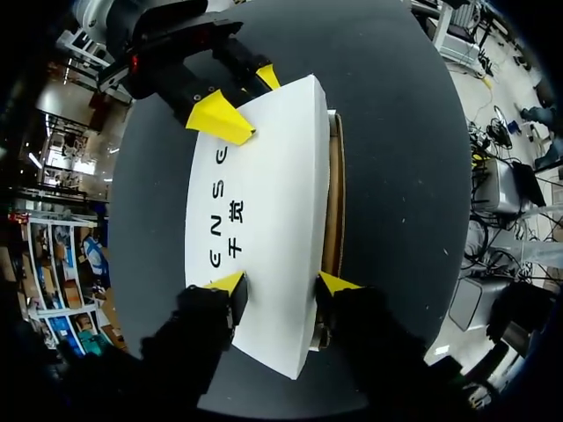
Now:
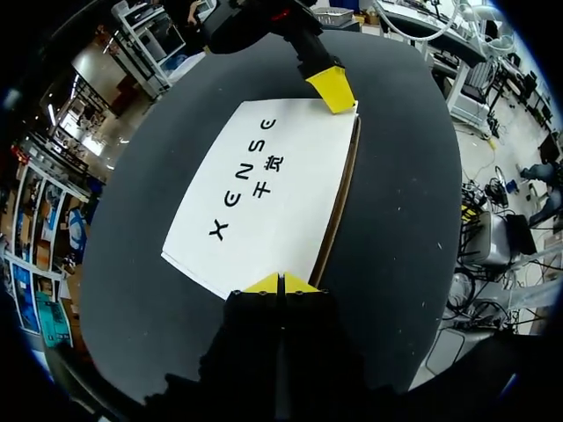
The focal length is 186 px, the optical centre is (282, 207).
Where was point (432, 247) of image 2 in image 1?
[440, 253]
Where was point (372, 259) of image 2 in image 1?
[377, 277]
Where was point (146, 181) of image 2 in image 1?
[142, 217]
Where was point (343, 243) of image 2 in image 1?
[347, 266]
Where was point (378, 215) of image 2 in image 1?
[381, 232]
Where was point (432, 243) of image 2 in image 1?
[440, 249]
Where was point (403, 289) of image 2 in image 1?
[407, 299]
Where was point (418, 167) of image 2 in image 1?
[423, 163]
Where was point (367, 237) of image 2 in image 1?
[370, 257]
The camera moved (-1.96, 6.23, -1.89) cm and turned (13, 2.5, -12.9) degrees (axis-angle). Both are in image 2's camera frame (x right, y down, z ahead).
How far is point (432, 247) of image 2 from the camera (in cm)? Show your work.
Match in image 1: (440, 253)
Lens distortion: too large to triangulate
Estimated depth ≈ 13.0 cm
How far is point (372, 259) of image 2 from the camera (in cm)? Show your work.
Match in image 1: (377, 277)
Lens distortion: too large to triangulate
Estimated depth ≈ 14.2 cm
